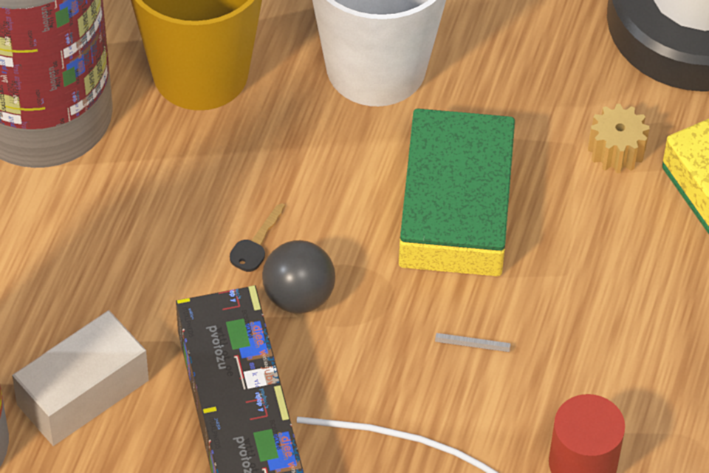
The sponge @ 457,192 lies at roughly 164 cm from the camera.
The real-world distance between the gear @ 618,138 and the block @ 80,378 is approximately 36 cm.
The distance from the sponge @ 457,192 to the surface at 625,220 is 11 cm.
From where the picture was taken, the gear @ 618,138 is about 167 cm away.
The camera is separated from the surface at 587,429 by 154 cm.
From the viewpoint of this photo, the block @ 80,378 is 156 cm away.
